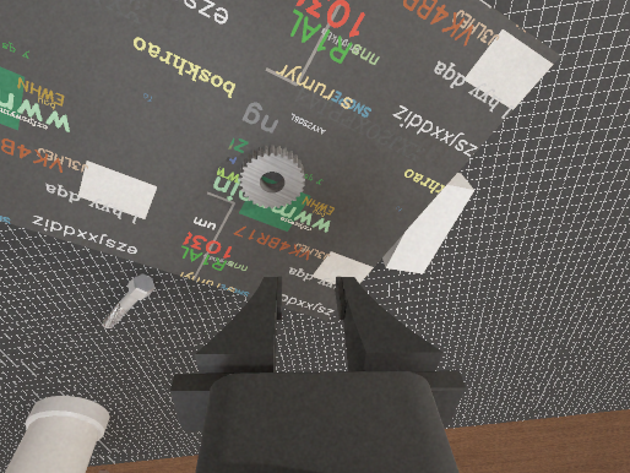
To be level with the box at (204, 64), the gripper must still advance 0.064 m.
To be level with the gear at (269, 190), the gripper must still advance 0.059 m.
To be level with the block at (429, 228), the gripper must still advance 0.112 m.
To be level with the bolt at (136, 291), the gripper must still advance 0.114 m.
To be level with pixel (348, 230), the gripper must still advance 0.069 m.
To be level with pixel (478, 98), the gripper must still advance 0.067 m.
